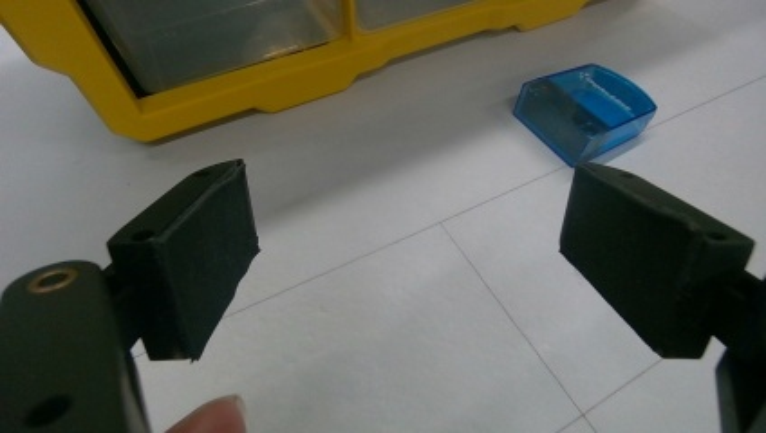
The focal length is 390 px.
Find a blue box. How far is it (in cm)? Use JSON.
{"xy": [584, 110], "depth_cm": 20.1}
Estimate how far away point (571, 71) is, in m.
0.221
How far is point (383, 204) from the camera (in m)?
0.190
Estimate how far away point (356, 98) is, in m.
0.239
